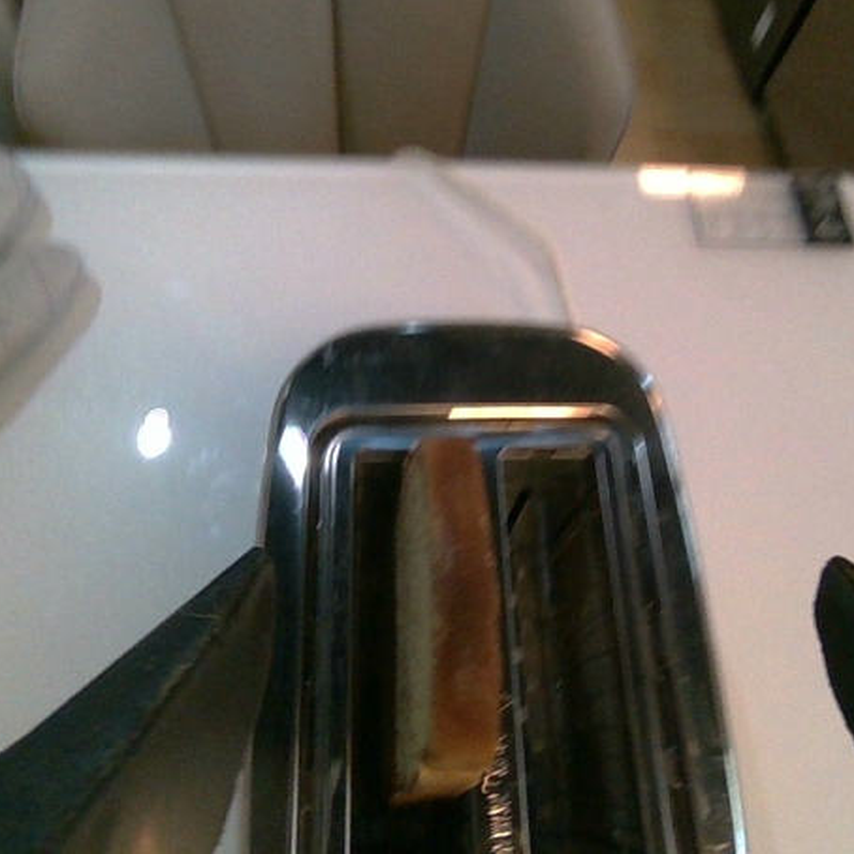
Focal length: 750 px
Query: Operator question: is the bread at (448, 610) to the gripper's left in this view? Yes or no?
Result: Yes.
Query: From this vantage point, how far off is the toaster at (303, 518)? Tell me briefly.
Result: 258 mm, roughly.
Query: In the direction the gripper is pointing, how far off is the bread at (448, 610)? Tell me briefly.
Result: Something like 71 mm.
Query: How far do the fingertips need to slide left or right to match up with the toaster at (303, 518)? Tell me briefly.
Result: Just about 70 mm to the left.
Query: Tell me whether the bread at (448, 610) is above or below the gripper axis in the wrist view, and how far. Tell me briefly.
Result: Move 77 mm down.
